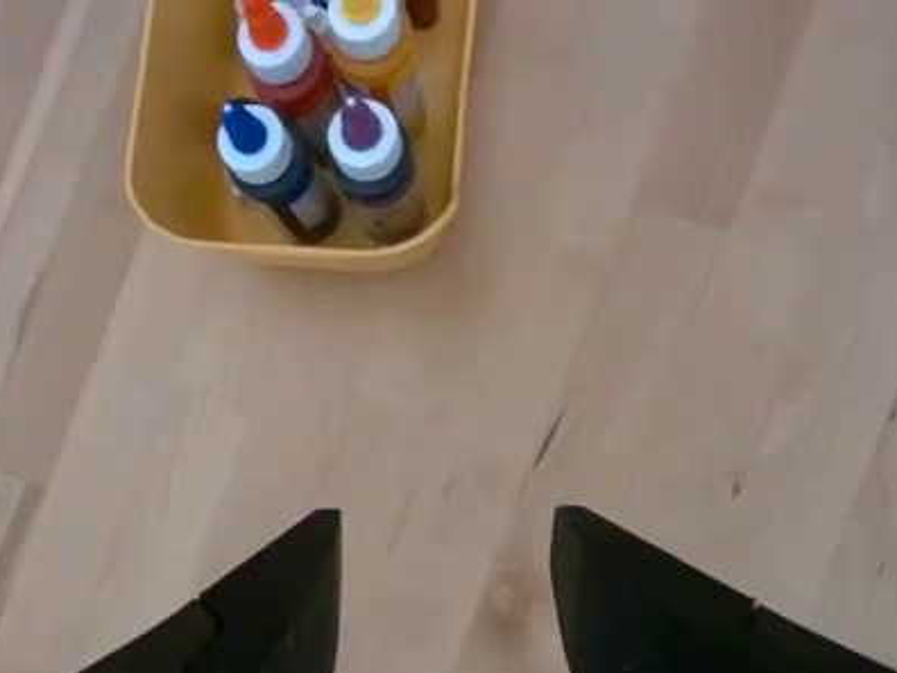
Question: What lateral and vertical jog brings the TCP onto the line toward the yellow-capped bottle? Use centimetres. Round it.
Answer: Left: 0 cm, then up: 9 cm

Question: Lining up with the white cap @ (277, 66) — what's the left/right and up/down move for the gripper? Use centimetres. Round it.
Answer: Left: 4 cm, then up: 9 cm

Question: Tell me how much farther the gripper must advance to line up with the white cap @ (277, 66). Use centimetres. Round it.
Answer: Approx. 23 cm

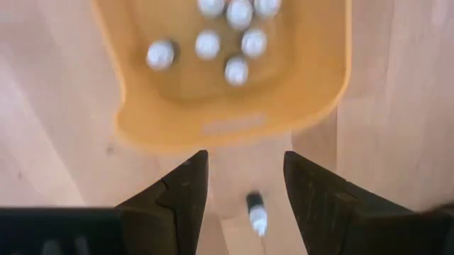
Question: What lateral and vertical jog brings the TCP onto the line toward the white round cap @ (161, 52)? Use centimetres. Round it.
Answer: Left: 6 cm, then up: 5 cm

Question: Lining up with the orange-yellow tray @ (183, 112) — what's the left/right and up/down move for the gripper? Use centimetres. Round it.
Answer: Left: 4 cm, then up: 0 cm

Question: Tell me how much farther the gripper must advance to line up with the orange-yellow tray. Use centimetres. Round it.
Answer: Approx. 8 cm

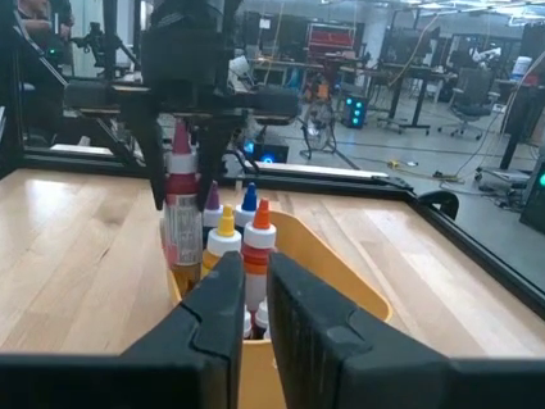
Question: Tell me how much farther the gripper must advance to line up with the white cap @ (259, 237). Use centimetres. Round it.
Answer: Approx. 21 cm

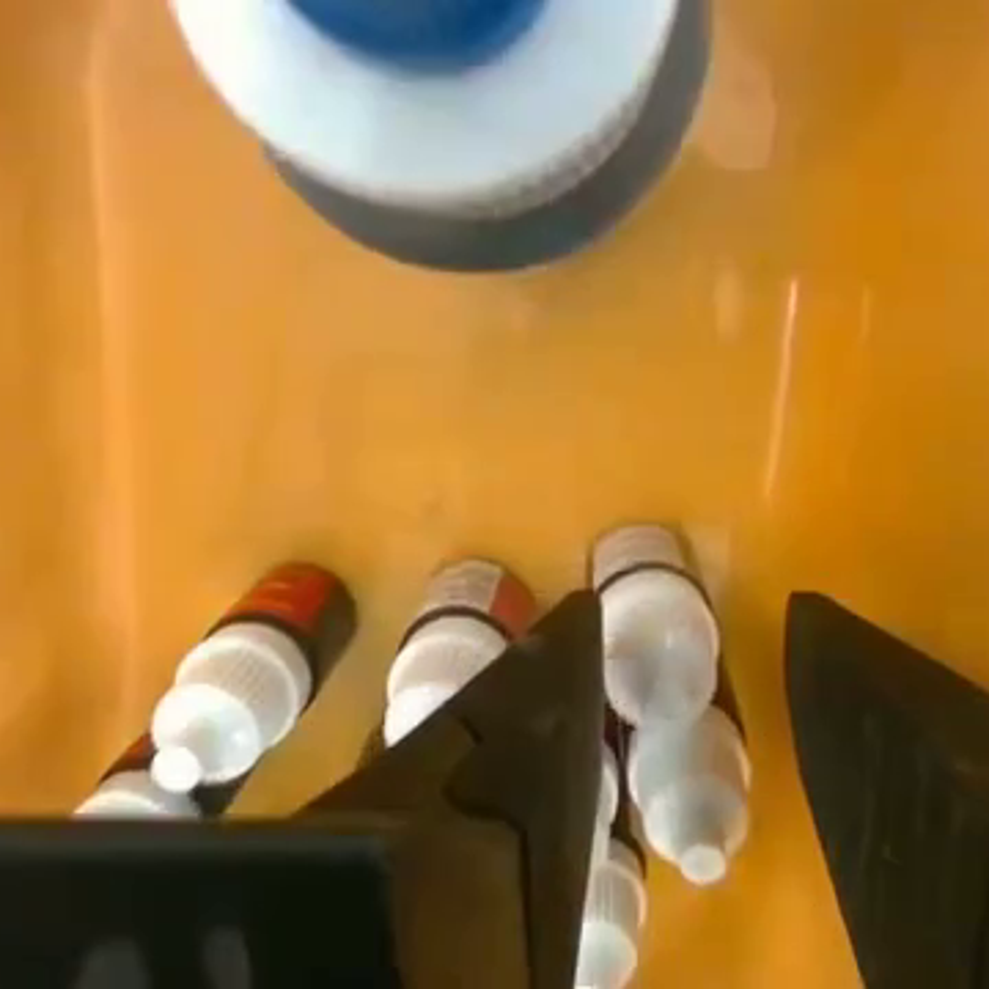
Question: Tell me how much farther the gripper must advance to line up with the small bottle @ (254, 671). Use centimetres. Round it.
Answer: Approx. 1 cm

